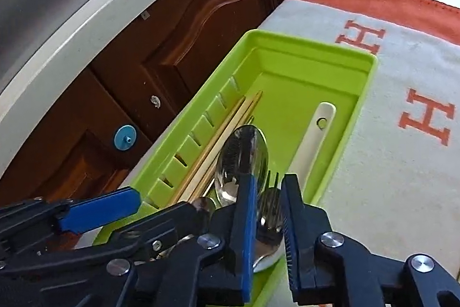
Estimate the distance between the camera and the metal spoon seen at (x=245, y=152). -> The camera is 20.3cm from the metal spoon seen at (x=245, y=152).
